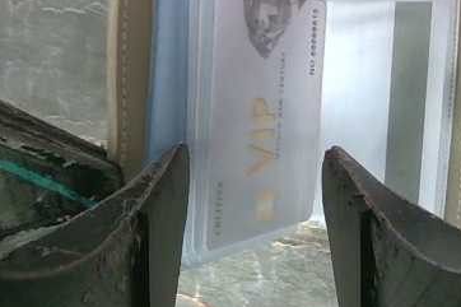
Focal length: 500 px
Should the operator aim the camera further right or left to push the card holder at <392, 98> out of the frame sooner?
left

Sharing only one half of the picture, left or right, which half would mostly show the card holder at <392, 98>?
right

